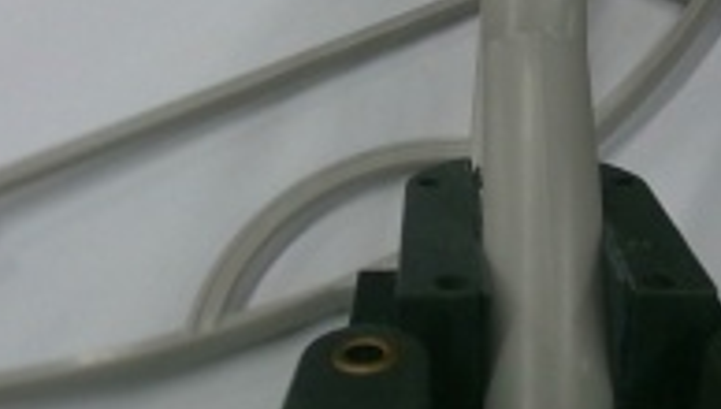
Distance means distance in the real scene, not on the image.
[INFO] the spot at (x=503, y=5) / the spot at (x=280, y=280) distance: 0.148 m.
[INFO] depth order the spot at (x=280, y=280) vs the spot at (x=72, y=68) - farther: The spot at (x=72, y=68).
[INFO] closest between the spot at (x=98, y=109) and the spot at (x=696, y=392): The spot at (x=696, y=392).
[INFO] depth of the spot at (x=503, y=5): 0.117 m.
